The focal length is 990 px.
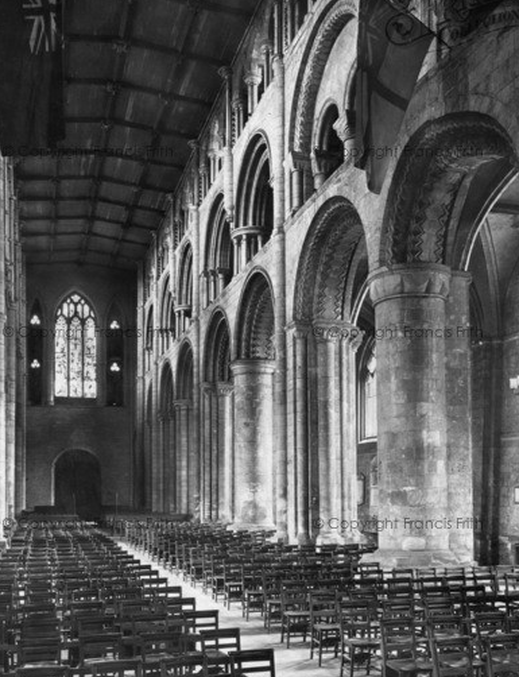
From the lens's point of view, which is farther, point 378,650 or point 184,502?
point 184,502

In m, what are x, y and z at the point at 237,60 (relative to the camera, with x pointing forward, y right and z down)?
(34.47, -0.75, -9.71)

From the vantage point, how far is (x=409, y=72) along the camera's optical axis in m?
16.2

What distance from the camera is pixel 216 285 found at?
126 ft

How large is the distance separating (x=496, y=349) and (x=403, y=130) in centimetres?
1154

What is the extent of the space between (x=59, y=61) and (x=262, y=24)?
1471cm

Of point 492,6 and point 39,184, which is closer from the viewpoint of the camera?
point 492,6

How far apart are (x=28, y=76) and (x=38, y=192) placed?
96.3 feet

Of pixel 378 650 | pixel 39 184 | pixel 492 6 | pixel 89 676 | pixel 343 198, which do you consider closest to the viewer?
pixel 89 676

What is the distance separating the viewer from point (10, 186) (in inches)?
1498

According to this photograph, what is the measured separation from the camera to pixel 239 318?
33372mm

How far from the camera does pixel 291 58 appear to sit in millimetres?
27650

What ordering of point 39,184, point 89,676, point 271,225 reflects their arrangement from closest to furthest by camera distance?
point 89,676 < point 271,225 < point 39,184

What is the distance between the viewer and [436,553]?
18.8 metres

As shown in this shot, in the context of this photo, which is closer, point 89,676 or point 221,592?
point 89,676

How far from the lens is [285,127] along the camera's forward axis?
28.0 meters

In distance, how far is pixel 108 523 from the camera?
47.4m

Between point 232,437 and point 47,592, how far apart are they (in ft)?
79.7

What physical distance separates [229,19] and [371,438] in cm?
1764

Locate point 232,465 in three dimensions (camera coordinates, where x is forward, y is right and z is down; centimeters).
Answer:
(3797, -103, 488)

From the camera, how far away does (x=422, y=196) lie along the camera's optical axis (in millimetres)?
19245

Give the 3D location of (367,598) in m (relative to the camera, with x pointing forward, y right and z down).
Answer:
(13.31, 1.45, 3.48)

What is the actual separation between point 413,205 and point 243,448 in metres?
15.6
